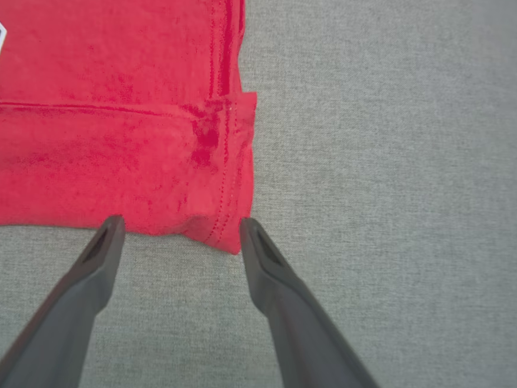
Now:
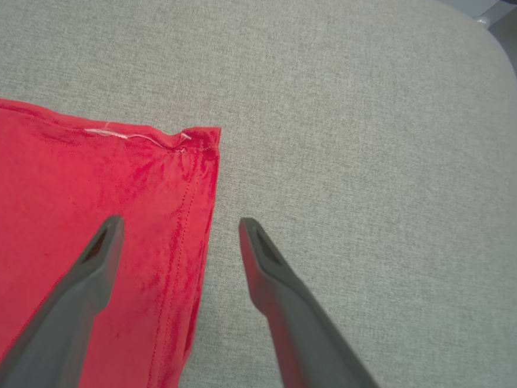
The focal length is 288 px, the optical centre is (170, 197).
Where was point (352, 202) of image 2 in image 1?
[402, 25]
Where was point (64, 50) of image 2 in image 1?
out of view
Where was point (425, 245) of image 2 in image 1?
[484, 58]
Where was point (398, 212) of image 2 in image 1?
[450, 31]
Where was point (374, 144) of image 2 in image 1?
out of view
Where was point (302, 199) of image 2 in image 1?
[352, 25]
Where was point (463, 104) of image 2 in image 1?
out of view
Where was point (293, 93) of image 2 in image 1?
out of view
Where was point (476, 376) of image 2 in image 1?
out of view
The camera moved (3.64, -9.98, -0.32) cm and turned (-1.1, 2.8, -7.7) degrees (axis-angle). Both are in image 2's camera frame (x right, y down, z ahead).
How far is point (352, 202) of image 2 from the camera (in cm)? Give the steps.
Match in image 1: (402, 25)
Lens distortion: too large to triangulate
Estimated depth ≈ 19.0 cm
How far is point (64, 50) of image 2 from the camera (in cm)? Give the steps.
Match in image 1: out of view, so can't triangulate
Estimated depth ≈ 19.8 cm
